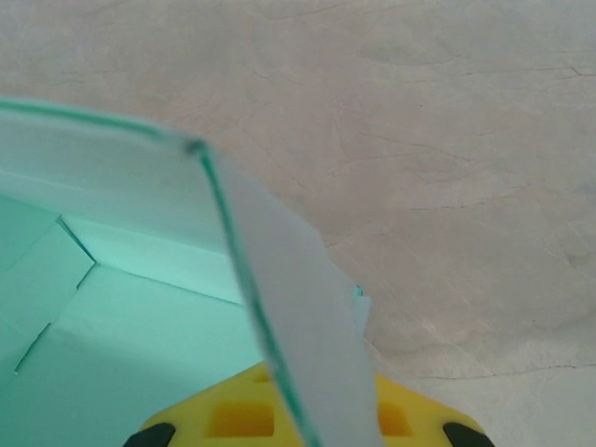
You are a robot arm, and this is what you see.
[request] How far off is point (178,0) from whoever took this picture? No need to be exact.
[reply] Approx. 0.26 m.
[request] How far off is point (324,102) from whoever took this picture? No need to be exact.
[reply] Approx. 0.22 m.
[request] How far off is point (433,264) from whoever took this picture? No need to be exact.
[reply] Approx. 0.19 m.
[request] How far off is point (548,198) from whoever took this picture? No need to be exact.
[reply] Approx. 0.18 m.
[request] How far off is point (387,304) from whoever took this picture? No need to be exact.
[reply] Approx. 0.19 m.
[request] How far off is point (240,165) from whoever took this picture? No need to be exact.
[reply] Approx. 0.22 m.
